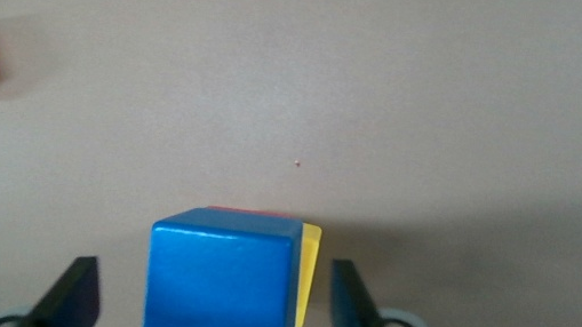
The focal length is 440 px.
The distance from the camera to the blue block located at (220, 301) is 15cm.
